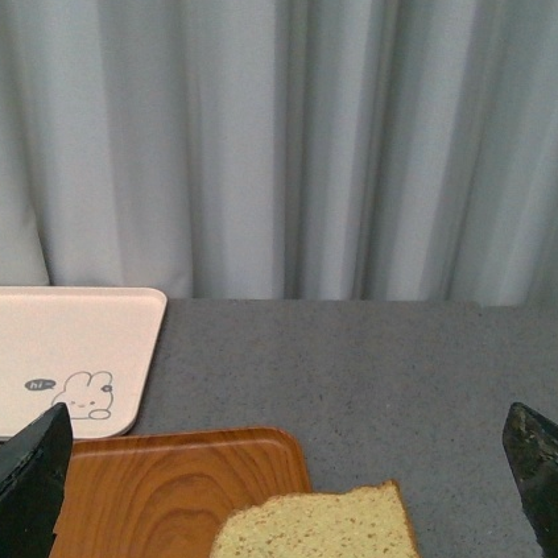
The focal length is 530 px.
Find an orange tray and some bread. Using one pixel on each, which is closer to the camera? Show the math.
Orange tray: pixel (149, 501), depth ~ 42.4 cm
Bread: pixel (300, 549), depth ~ 35.5 cm
Comparison: 35.5 < 42.4
Answer: bread
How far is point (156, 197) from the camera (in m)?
0.64
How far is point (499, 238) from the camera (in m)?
0.67
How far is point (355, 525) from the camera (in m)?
0.36
